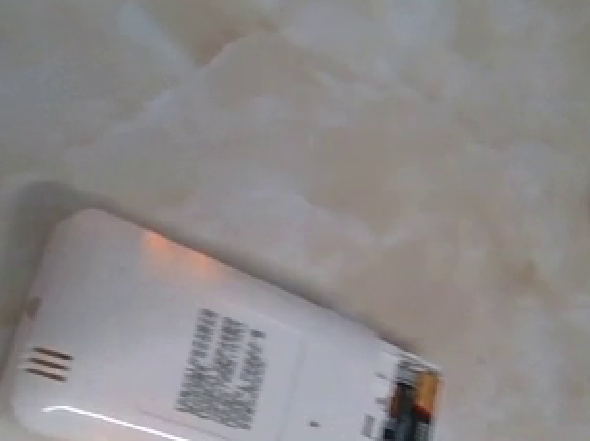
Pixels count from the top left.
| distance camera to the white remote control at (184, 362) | 6.9 in. |
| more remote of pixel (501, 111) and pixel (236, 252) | Pixel (501, 111). |
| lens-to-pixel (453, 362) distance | 9.9 in. |
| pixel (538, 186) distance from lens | 11.6 in. |
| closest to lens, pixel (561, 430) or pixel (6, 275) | Pixel (6, 275). |
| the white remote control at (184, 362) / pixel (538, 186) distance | 6.8 in. |
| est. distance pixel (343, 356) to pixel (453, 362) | 2.4 in. |
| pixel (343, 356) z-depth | 8.0 in. |
